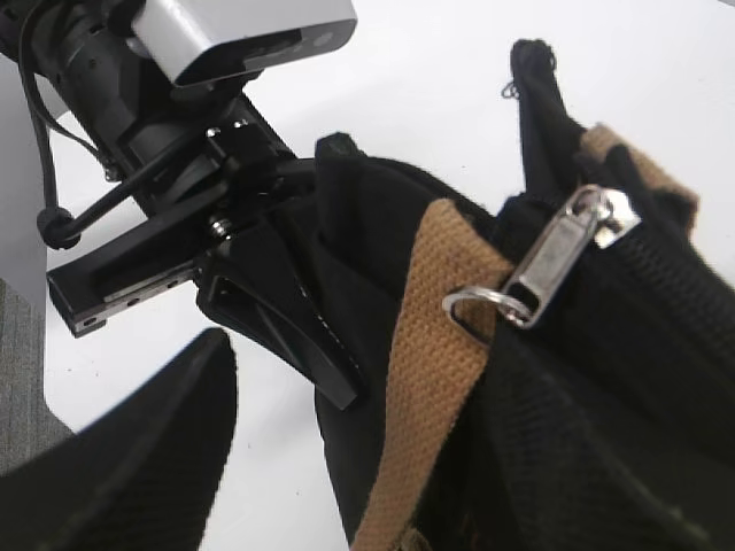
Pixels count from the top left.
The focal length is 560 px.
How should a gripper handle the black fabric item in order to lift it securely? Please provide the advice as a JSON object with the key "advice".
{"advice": "Close the gripper firmly around a thick fold of the fabric, avoid catching the zipper, and lift slowly so that the soft material does not slip."}
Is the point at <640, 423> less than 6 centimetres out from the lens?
Nope.
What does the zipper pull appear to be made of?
The zipper pull appears to be made of shiny, silver-coloured metal.
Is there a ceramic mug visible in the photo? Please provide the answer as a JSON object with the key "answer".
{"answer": "no"}
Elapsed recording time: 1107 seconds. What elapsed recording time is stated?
The stated elapsed recording time is 1107 seconds.
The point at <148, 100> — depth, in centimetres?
About 22 centimetres.
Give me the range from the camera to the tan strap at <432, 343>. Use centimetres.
It's roughly 15 centimetres from the lens.
